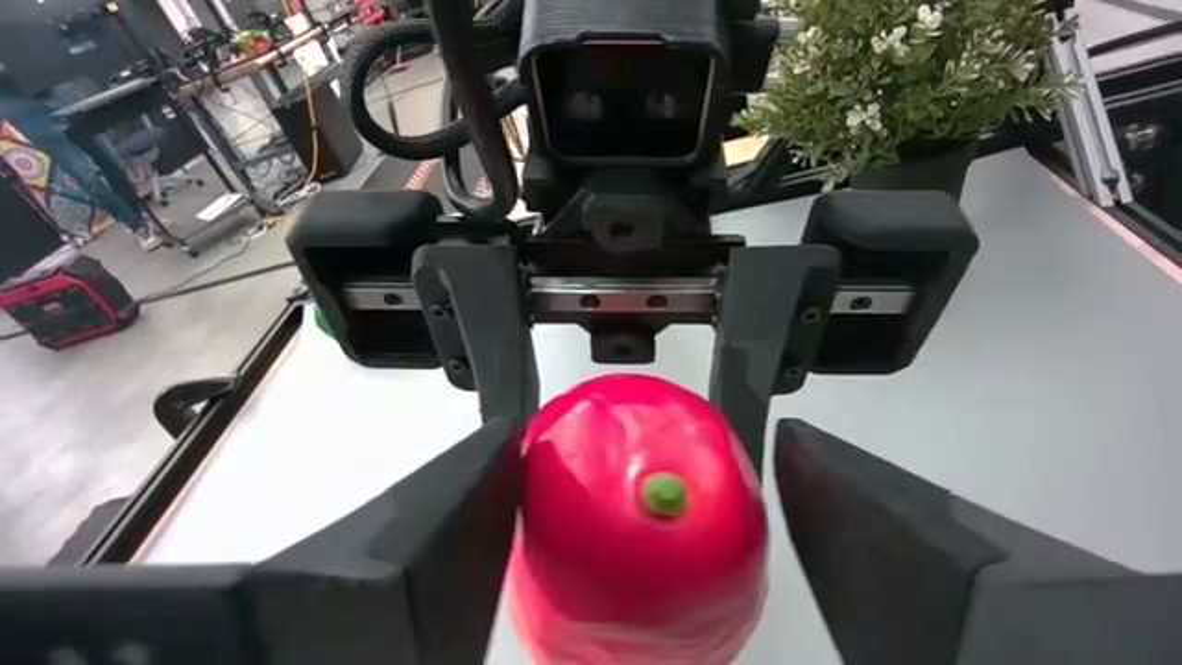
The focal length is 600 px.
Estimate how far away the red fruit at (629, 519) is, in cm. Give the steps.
True size ≈ 3.9 cm
Edge pixels: (521, 519), (765, 519)
Size in the image = 765 − 521 = 244 px
Distance from the camera = focal length × true size ÷ size in the image = 600 × 3.9 ÷ 244 = 9.6 cm
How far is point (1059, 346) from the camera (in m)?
0.360
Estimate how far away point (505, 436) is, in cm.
9.5
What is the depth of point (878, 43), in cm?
36.5
